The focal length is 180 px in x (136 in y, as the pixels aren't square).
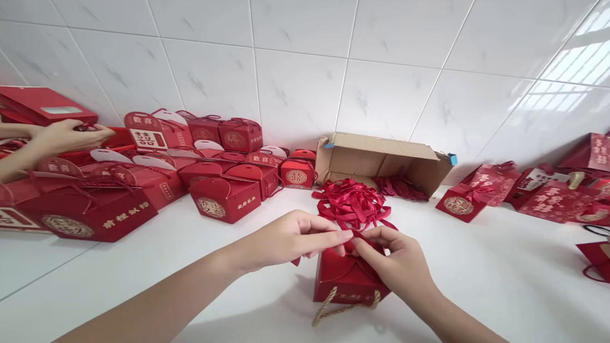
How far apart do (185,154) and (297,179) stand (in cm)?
30.6

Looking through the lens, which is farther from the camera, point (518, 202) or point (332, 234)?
point (518, 202)

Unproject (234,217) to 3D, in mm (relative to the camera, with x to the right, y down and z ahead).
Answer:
(-145, 130, 389)

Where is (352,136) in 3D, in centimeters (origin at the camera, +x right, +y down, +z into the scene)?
(14.3, -13.6, 51.6)

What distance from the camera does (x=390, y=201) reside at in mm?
497

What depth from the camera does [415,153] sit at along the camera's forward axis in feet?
1.422

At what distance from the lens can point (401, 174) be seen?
603mm

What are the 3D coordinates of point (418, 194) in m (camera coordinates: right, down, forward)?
(0.350, 0.091, 0.491)

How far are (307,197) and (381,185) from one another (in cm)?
25.5

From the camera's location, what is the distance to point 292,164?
512 mm

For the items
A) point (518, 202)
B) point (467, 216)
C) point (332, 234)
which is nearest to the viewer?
point (332, 234)

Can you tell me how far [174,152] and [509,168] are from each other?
3.113 ft

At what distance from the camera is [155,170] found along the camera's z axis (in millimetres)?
425

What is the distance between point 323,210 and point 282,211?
100mm

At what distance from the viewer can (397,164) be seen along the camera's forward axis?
1.911 ft

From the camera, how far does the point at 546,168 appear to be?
43.8 cm

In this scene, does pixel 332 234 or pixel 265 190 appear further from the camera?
pixel 265 190

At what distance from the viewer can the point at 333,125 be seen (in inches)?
23.04

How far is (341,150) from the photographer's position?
1.972 ft

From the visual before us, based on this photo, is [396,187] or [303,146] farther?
[303,146]

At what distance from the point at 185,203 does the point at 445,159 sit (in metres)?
0.687

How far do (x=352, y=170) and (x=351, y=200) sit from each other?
0.263 meters

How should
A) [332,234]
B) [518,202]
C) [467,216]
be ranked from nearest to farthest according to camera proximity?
[332,234]
[467,216]
[518,202]
